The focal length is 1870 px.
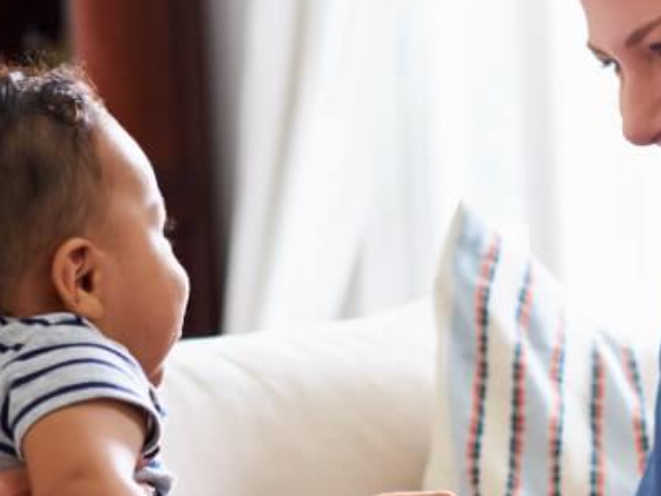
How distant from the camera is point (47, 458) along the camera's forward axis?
1.13 meters

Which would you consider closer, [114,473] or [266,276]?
[114,473]

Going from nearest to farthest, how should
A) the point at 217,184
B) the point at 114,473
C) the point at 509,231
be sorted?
the point at 114,473
the point at 509,231
the point at 217,184

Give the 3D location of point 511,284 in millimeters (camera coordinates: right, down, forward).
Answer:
(191, 39, 2011)

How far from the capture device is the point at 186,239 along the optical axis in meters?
3.50

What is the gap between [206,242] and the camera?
3.53 metres

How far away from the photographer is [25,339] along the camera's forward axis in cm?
119

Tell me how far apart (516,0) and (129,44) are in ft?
2.55

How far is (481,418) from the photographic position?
192cm

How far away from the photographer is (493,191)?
3095 millimetres

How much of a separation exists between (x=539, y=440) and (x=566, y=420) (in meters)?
0.04

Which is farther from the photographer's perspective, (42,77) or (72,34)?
(72,34)

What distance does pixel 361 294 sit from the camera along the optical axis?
3239 mm

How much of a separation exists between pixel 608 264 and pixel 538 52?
0.35 metres

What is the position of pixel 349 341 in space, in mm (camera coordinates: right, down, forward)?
(21, 105, 2115)

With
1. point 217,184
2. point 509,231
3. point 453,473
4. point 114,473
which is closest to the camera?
point 114,473

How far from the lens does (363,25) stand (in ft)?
10.4

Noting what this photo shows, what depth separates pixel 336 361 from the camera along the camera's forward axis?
2.05 meters

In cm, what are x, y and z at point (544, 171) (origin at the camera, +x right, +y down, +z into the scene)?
(33, -12, 295)

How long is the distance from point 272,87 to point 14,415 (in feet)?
6.93

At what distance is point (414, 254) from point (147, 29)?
2.27 feet

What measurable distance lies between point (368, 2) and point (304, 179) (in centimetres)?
31

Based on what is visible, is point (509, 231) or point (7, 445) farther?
point (509, 231)
